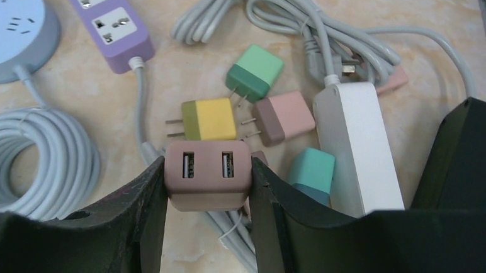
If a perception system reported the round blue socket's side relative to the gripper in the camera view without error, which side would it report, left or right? Left.
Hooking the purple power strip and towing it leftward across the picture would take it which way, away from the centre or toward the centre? Away from the centre.
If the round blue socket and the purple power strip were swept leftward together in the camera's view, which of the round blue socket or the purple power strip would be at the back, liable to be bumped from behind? The purple power strip.
